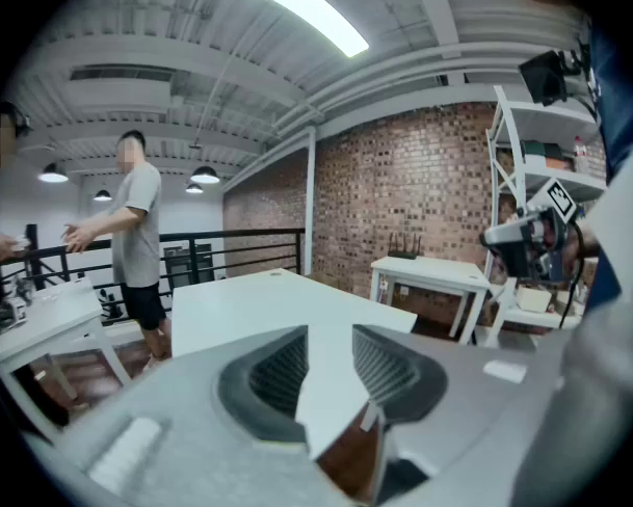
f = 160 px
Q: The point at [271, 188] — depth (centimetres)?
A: The point at [271, 188] sits about 289.2 centimetres away.
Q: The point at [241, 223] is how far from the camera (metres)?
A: Maybe 3.968 metres.
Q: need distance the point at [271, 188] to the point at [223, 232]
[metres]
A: Best guess: 1.741 metres.
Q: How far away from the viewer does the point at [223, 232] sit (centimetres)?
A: About 151.2 centimetres.
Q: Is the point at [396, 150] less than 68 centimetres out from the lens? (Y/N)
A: N.
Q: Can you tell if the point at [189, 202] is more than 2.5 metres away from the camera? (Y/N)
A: Y.
